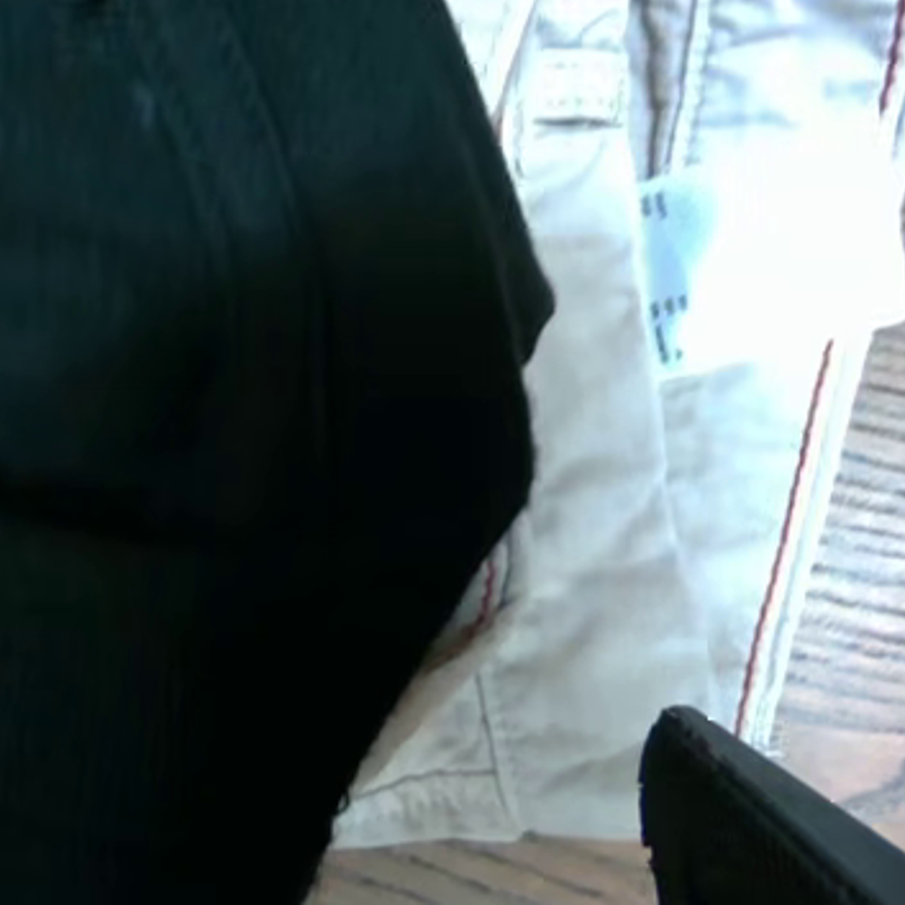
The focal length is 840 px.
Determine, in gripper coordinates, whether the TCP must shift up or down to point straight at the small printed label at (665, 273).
up

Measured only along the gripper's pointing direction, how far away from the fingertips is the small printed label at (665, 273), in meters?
approximately 0.078 meters

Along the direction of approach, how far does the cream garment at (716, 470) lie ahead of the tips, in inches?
approximately 2.5 inches

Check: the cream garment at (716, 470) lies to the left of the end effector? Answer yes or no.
no

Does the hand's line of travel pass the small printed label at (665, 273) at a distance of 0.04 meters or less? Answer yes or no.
no

